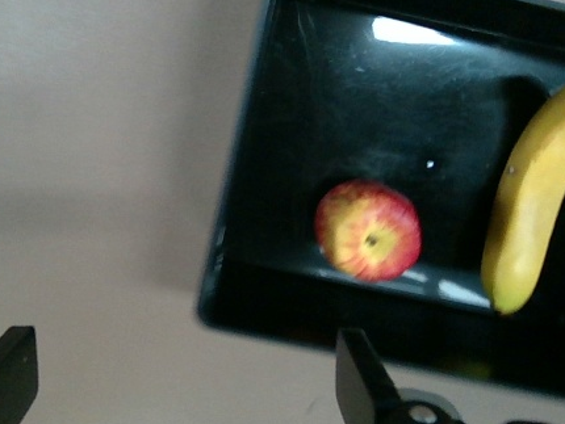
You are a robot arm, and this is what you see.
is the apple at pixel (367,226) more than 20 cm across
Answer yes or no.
No.
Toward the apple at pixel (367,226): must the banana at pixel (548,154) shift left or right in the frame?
left
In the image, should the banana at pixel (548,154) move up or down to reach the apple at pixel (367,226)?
down
